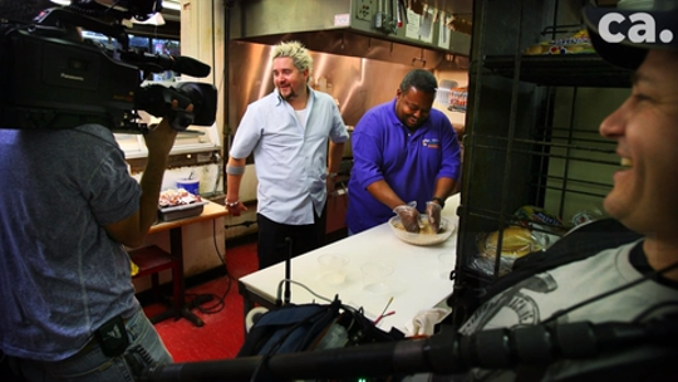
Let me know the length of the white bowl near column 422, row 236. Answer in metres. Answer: about 0.32 m
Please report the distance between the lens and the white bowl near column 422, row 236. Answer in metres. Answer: about 2.88 m
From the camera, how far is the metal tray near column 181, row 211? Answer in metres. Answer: about 3.78 m
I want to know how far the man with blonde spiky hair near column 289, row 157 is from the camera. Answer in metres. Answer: about 3.57 m
